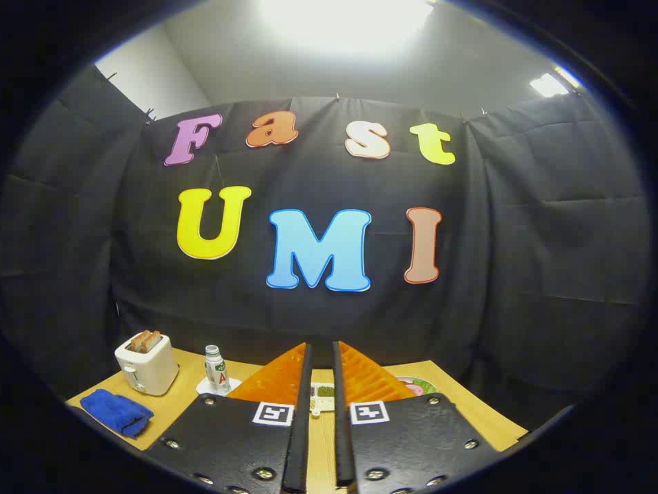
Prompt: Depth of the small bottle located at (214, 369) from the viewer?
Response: 38.0 centimeters.

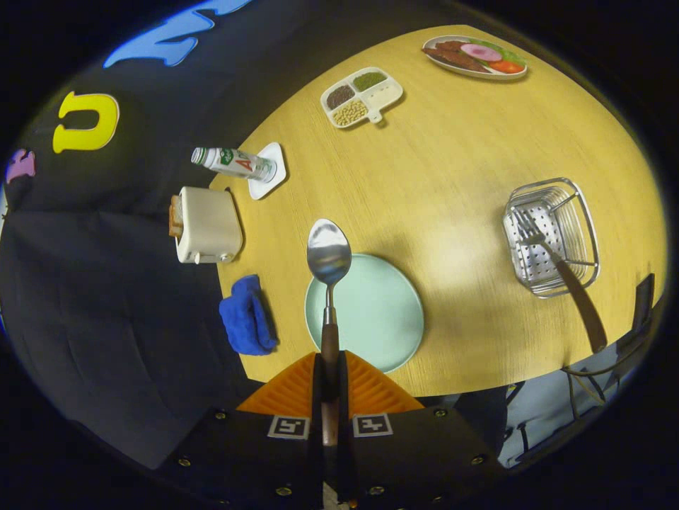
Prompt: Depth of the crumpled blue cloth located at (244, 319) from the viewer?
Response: 41.9 centimeters.

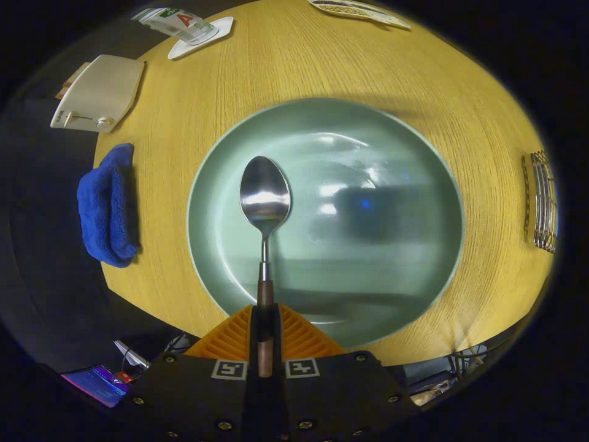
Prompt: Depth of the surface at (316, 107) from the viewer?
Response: 11.2 centimeters.

